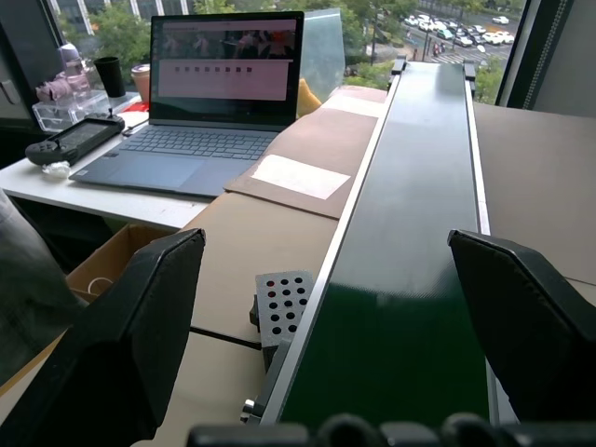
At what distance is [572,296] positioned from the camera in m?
0.07

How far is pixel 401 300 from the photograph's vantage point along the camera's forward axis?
168 millimetres

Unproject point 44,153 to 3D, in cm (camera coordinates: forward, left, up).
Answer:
(60.9, 42.5, 12.1)

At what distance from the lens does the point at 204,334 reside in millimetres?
252

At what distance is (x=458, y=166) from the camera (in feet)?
0.76

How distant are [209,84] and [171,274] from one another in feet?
2.34

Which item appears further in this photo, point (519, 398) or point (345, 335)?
point (345, 335)

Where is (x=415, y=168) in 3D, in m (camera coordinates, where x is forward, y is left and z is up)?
(0.238, -0.076, 0.037)

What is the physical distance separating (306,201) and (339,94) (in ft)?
1.02

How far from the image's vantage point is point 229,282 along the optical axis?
11.35 inches

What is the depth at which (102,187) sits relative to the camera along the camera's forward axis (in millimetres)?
566

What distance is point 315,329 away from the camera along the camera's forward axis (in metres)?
0.16

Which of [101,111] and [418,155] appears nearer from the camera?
[418,155]

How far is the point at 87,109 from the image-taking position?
92.5cm

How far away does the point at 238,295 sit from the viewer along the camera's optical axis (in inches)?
10.94

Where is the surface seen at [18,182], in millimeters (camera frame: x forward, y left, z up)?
(603, 464, 72)

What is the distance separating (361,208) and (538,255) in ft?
0.47

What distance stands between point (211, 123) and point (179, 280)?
675mm

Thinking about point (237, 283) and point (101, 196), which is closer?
point (237, 283)

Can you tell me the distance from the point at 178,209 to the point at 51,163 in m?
0.28

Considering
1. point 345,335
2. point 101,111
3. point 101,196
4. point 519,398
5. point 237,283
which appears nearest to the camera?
point 519,398

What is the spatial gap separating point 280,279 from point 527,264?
190 millimetres

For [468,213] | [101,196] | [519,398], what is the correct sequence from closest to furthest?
[519,398] < [468,213] < [101,196]
